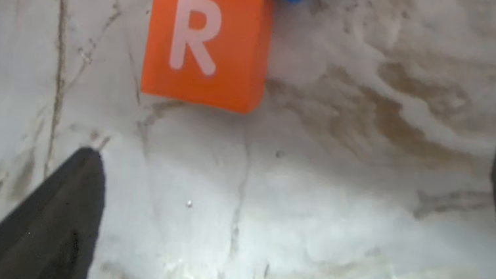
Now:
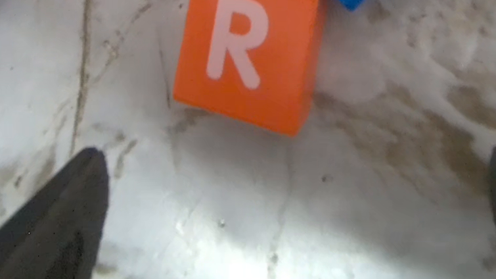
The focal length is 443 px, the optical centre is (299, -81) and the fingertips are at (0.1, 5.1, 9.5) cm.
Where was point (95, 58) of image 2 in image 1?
[70, 65]
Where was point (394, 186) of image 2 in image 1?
[337, 155]
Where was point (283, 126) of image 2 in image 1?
[238, 105]
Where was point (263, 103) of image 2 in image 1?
[219, 87]
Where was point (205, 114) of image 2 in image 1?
[170, 105]
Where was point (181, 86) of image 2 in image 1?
[147, 79]
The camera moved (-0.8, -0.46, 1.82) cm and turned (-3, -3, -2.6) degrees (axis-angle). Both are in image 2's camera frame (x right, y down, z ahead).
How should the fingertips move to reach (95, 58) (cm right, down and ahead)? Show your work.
Same point in image 1: (70, 65)
Lens distortion: small
Without the rotation = (70, 65) rotated by (3, 3, 2.6) degrees = (96, 27)
Disparity in y = 27 - 58 = -31 px
Pixels from centre = 27 - (-81) = 108 px
Depth = (focal length * move down - pixels from centre * move ahead) / disparity = (443 * (-0.46) - 108 * 1.82) / (-31) = (-203.78 - 196.56) / (-31) = -400.34 / (-31) = 12.9 cm
Right of the camera ≈ -5.9 cm
Down from the camera ≈ 3.8 cm
Offset = (right, down, depth) - fingertips = (-5.9, 3.8, 12.9) - (0.1, 5.1, 9.5) = (-6.0, -1.3, 3.4) cm
Would the fingertips close on that exact spot? no
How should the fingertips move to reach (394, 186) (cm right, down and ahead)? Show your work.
Same point in image 1: (337, 155)
Lens distortion: small
Without the rotation = (337, 155) rotated by (3, 3, 2.6) degrees = (349, 129)
Disparity in y = 129 - 186 = -57 px
Pixels from centre = 129 - (-81) = 210 px
Depth = (focal length * move down - pixels from centre * move ahead) / disparity = (443 * (-0.46) - 210 * 1.82) / (-57) = (-203.78 - 382.2) / (-57) = -585.98 / (-57) = 10.3 cm
Right of the camera ≈ 2.2 cm
Down from the camera ≈ 5.8 cm
Offset = (right, down, depth) - fingertips = (2.2, 5.8, 10.3) - (0.1, 5.1, 9.5) = (2.1, 0.7, 0.8) cm
Would the fingertips close on that exact spot? maybe
